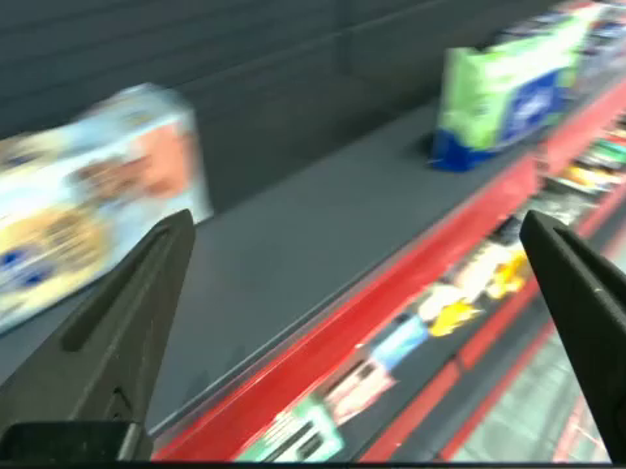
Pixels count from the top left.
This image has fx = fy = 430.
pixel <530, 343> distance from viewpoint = 1.146 meters
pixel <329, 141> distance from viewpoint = 0.477 meters
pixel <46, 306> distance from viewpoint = 0.328 meters
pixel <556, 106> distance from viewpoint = 0.454 meters
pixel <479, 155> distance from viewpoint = 0.409 meters
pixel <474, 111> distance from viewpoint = 0.374 meters
